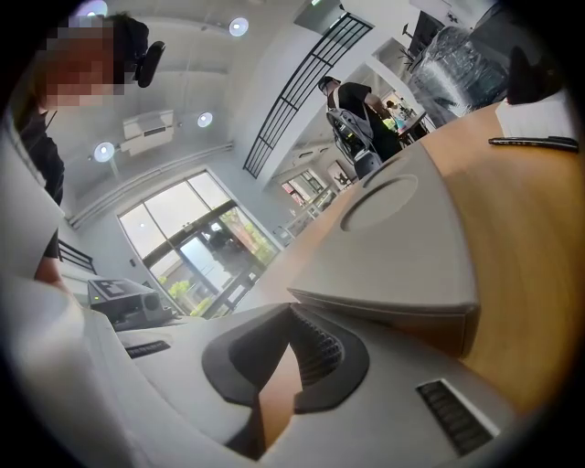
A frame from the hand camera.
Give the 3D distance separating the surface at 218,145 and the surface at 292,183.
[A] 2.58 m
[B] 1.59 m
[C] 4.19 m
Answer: [C] 4.19 m
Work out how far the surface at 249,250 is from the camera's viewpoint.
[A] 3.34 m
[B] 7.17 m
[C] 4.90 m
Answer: [C] 4.90 m
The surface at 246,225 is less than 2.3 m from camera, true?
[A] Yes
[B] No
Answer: [B] No
